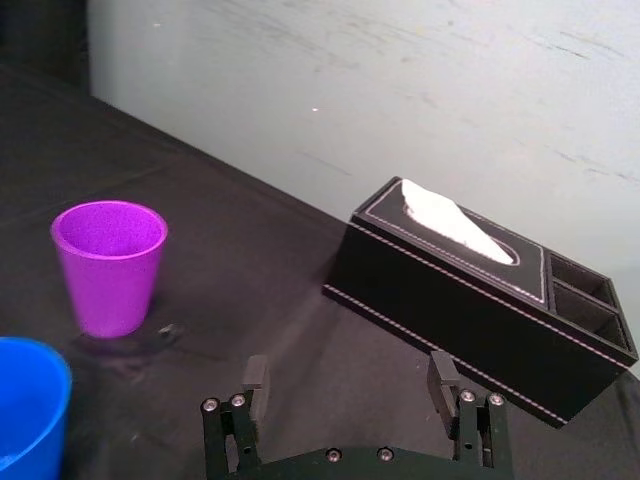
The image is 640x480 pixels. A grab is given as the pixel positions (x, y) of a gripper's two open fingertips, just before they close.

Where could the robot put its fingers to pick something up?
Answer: [[35, 265], [180, 261]]

